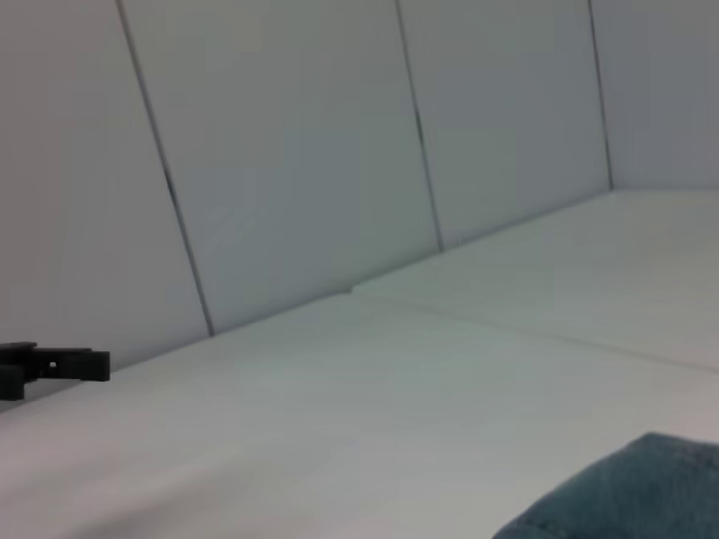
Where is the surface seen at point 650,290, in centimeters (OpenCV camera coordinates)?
(30.2, 2.1, 76.4)

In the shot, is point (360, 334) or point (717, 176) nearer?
point (360, 334)

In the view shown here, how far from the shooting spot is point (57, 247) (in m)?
0.84

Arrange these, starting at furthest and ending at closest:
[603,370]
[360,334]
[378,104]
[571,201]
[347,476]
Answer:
1. [571,201]
2. [378,104]
3. [360,334]
4. [603,370]
5. [347,476]

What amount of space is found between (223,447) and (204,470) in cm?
3.5

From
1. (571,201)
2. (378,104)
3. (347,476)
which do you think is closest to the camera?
(347,476)

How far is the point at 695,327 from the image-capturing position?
0.65m

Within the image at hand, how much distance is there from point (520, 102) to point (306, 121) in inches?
14.60

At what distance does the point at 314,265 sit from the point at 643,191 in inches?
22.65

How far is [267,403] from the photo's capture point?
2.270 feet

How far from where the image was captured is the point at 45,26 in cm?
80.8

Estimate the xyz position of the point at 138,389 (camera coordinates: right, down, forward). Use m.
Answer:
(-0.241, 0.131, 0.810)

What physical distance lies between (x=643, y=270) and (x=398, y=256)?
1.176ft

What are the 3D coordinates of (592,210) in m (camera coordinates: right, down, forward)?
(0.368, -0.094, 1.160)

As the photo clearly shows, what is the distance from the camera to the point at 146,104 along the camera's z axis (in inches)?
34.33

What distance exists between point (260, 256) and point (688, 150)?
0.68m

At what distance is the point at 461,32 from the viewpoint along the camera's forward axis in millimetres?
1076

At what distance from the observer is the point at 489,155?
113.0 centimetres

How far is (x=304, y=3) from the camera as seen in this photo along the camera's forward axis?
954 millimetres

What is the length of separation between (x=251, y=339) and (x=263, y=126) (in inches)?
10.78

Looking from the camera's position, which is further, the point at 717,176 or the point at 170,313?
the point at 717,176

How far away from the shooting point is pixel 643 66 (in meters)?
1.14

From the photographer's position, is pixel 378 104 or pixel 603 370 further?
pixel 378 104
